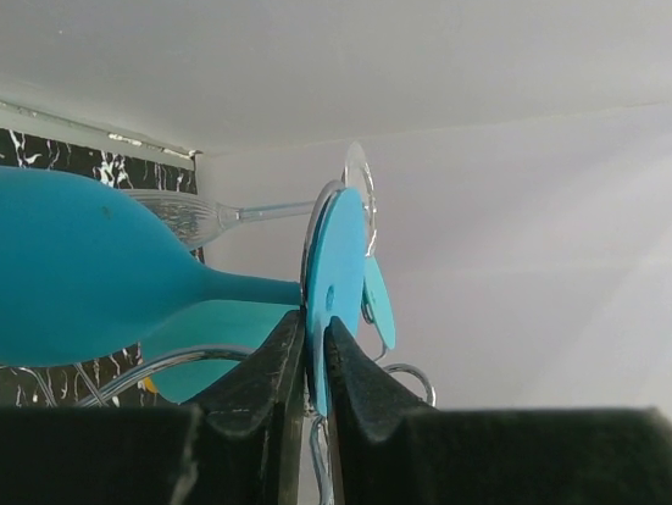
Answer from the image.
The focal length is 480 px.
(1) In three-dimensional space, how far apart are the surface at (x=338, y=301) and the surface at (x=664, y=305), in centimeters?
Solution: 78
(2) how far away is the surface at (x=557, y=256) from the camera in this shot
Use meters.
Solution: 0.78
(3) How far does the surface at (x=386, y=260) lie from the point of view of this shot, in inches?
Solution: 33
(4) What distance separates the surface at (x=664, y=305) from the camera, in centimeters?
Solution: 75
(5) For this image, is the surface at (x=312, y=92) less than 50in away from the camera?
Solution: yes
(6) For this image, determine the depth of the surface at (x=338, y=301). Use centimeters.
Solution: 16
